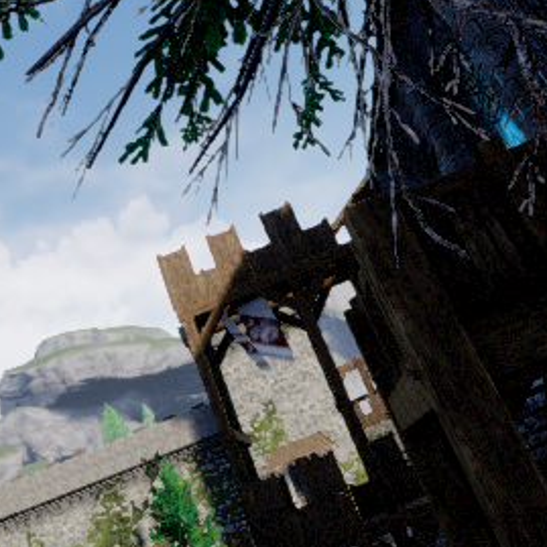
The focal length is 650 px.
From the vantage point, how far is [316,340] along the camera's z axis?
21578 mm

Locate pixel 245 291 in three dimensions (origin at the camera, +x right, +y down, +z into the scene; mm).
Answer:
(-1084, 520, 22215)

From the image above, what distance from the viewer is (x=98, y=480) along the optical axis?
56.8 meters

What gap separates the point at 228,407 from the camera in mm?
24151

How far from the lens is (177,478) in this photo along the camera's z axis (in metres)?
38.4

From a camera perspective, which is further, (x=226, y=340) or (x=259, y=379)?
(x=259, y=379)

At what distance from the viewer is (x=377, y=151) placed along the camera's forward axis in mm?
14499

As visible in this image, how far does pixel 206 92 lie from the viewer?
12.3ft

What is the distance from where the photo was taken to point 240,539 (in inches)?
693

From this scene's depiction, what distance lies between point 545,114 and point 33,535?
63.3 m

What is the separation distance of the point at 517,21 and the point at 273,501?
2022cm

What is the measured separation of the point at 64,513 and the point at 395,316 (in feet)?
195

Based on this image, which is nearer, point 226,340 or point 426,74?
point 426,74

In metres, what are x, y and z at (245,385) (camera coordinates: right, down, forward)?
(-2.71, 9.03, 55.58)

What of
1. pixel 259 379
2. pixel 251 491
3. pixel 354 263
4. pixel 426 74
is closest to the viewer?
pixel 426 74

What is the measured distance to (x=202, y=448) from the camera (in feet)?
188

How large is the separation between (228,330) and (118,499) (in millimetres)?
39903

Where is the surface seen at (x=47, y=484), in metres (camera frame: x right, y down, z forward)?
(-19.91, 18.09, 57.13)

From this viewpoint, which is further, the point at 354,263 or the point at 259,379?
the point at 259,379

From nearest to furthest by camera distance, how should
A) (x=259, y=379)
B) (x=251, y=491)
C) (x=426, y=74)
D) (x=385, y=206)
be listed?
(x=385, y=206)
(x=426, y=74)
(x=251, y=491)
(x=259, y=379)

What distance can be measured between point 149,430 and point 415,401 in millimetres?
55331

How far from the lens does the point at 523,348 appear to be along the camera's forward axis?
4163 mm

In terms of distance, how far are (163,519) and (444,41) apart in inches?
1338
